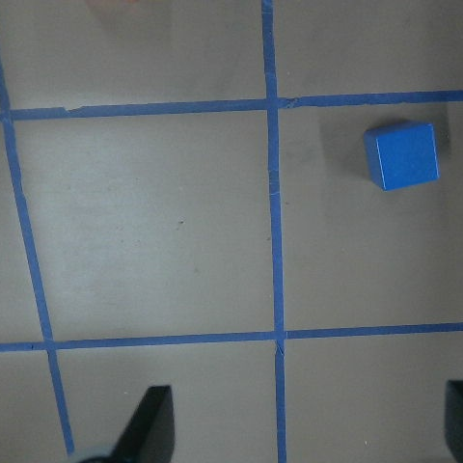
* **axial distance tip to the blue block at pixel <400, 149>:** 23.2 cm
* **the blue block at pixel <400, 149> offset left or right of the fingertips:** Right 9.5 cm
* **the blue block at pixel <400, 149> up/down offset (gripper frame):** Up 10.2 cm
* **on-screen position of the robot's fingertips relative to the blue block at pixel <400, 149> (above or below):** Below
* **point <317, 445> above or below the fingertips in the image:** Below
